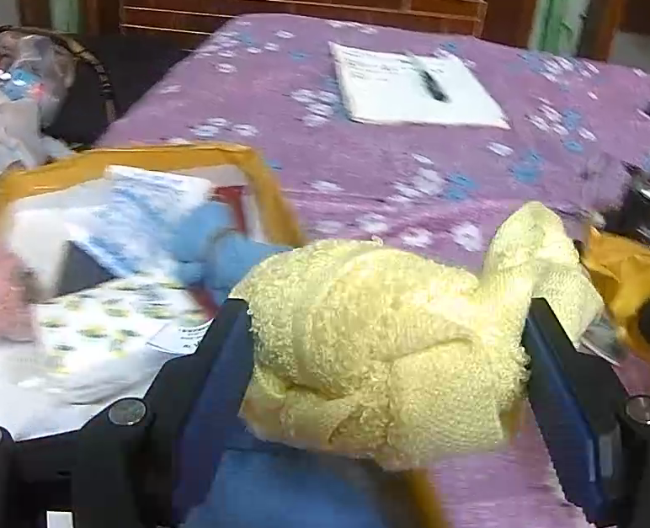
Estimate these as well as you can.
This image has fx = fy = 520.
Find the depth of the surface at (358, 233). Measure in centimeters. About 34.6 centimeters.
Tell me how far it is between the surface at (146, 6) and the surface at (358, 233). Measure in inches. About 48.0 inches.
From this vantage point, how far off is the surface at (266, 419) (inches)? About 4.7 inches.
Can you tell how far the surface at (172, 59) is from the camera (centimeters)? About 120.5 centimeters.
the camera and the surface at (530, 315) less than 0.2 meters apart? Yes.
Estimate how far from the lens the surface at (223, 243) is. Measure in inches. About 10.1 inches.
